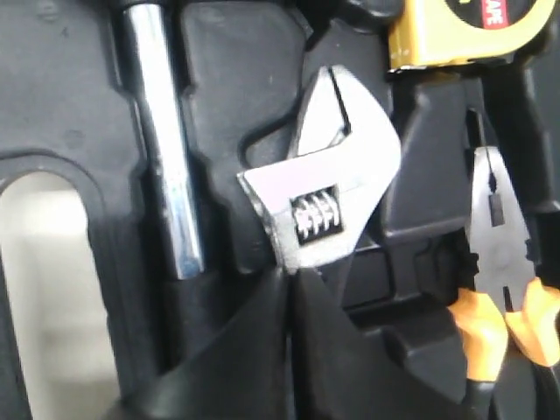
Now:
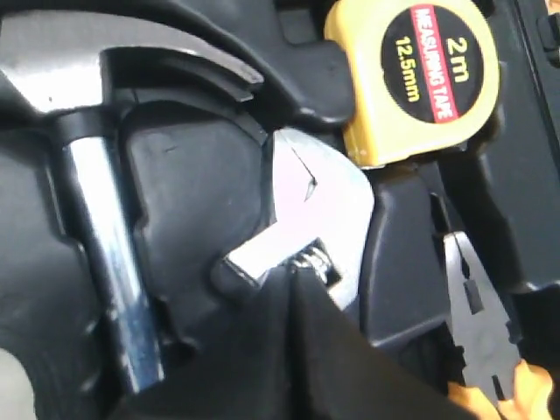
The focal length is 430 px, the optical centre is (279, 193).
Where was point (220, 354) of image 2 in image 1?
on the gripper
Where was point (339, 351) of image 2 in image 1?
on the gripper
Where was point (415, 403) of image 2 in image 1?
on the gripper
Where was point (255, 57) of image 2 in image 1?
out of view
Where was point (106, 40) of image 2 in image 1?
out of view
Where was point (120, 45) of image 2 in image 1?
out of view
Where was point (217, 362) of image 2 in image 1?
on the gripper
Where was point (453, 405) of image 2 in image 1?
on the gripper
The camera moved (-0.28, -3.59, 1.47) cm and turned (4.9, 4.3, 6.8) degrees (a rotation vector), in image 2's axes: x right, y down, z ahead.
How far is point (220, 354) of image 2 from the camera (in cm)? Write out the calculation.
Match in image 1: it moves with the camera, so can't triangulate
Depth by eye ~ 7.2 cm
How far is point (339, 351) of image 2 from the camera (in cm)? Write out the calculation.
Match in image 1: it moves with the camera, so can't triangulate
Depth by eye ~ 7.5 cm
